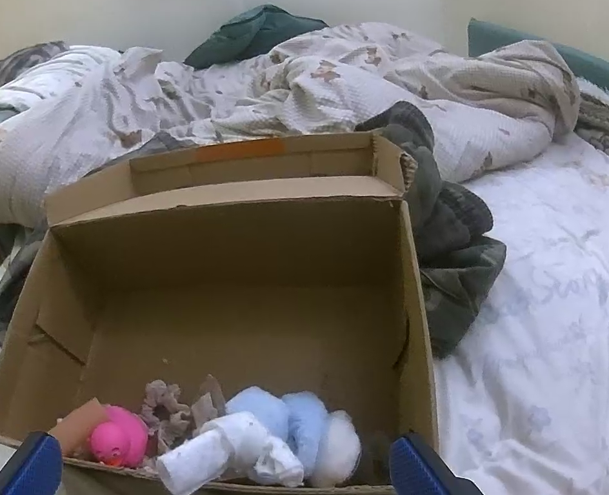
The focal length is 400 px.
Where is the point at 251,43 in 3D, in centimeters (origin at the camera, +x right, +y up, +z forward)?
(-16.1, 77.7, 135.2)

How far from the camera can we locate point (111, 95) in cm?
71.0

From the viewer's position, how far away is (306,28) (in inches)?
54.53

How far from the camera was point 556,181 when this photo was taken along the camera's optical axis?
0.609 meters

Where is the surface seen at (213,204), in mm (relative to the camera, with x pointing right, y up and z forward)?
(-63, 31, 275)

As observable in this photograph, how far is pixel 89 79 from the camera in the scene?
709 mm

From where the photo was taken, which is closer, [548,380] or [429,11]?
[548,380]

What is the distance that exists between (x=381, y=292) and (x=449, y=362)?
0.087 metres

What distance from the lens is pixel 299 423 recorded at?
0.714 ft

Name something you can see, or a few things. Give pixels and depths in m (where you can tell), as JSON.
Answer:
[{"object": "bed", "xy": [588, 368]}, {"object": "cardboard box", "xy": [420, 329], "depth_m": 0.215}]

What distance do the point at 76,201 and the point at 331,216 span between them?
0.237m

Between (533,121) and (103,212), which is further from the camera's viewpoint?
(533,121)

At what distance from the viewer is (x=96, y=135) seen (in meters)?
0.598

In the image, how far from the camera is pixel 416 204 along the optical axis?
0.339 meters

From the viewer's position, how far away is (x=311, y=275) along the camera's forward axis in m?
0.338

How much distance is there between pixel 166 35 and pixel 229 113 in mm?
1103

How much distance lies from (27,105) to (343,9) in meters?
1.364

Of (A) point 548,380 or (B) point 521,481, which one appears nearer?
(B) point 521,481
